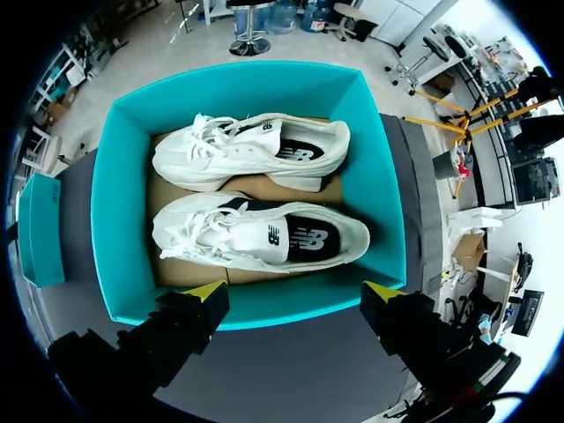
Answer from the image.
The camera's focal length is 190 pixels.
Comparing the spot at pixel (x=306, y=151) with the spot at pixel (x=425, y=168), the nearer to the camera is the spot at pixel (x=306, y=151).
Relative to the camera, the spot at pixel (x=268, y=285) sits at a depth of 26.3 cm.
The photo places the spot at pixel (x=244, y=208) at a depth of 20.6 cm.
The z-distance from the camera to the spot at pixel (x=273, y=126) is 19.3 cm.
